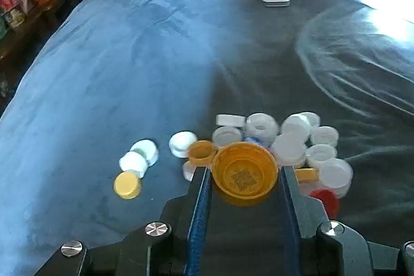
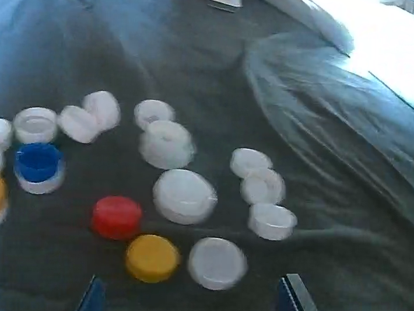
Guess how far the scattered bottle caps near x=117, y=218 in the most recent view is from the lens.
21.3 centimeters
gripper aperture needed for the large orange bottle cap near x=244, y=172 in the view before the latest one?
2.8 centimeters
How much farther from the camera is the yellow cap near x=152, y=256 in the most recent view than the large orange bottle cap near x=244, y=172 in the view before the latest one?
8.5 centimeters
